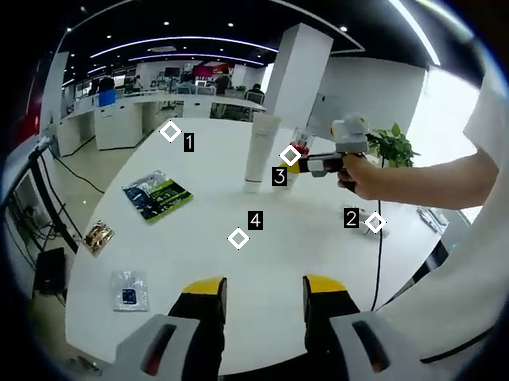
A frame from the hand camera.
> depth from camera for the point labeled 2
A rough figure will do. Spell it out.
forty-four centimetres
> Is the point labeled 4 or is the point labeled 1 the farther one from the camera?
the point labeled 1
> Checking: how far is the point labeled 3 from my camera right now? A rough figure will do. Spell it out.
thirty-four centimetres
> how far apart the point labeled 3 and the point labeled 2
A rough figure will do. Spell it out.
thirty-five centimetres
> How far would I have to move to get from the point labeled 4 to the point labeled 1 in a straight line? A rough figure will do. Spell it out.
sixty-five centimetres
